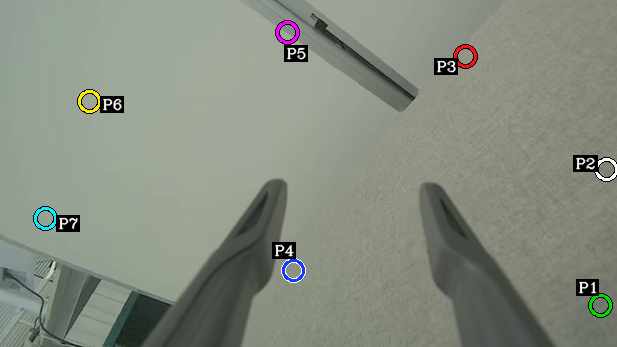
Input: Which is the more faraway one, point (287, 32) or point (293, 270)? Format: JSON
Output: {"value": "point (287, 32)"}
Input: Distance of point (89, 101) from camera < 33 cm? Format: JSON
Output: {"value": false}
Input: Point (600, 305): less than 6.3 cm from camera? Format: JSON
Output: {"value": false}
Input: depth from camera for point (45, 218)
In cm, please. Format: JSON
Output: {"value_cm": 102.1}
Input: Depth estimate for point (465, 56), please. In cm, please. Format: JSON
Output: {"value_cm": 33.5}
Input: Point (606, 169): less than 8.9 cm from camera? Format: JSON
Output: {"value": false}
